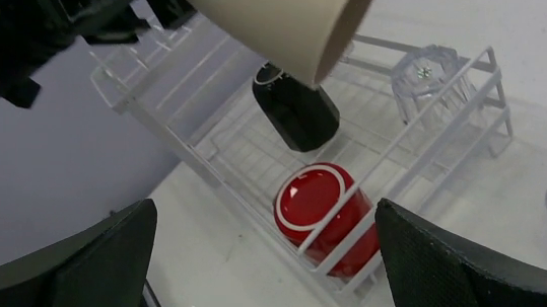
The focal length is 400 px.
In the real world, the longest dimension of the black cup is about 123mm.
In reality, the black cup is 72mm wide.
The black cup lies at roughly 481mm from the camera.
